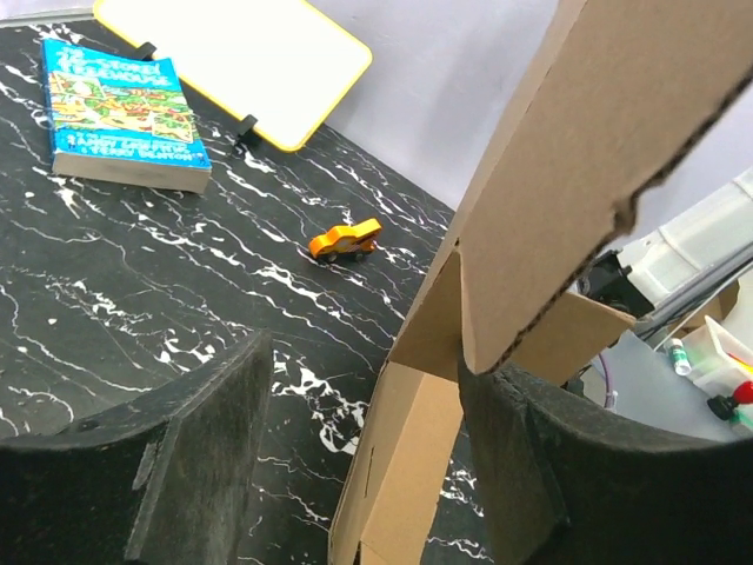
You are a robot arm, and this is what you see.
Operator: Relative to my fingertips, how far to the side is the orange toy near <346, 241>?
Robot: Left: 0.9 in
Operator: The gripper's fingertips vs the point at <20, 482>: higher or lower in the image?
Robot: Higher
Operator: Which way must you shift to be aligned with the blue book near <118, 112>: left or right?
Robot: Left
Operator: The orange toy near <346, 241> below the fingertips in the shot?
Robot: No
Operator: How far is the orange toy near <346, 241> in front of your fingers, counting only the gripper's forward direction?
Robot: Approx. 10.8 in
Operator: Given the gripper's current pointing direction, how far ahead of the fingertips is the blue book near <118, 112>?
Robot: Approx. 13.2 in
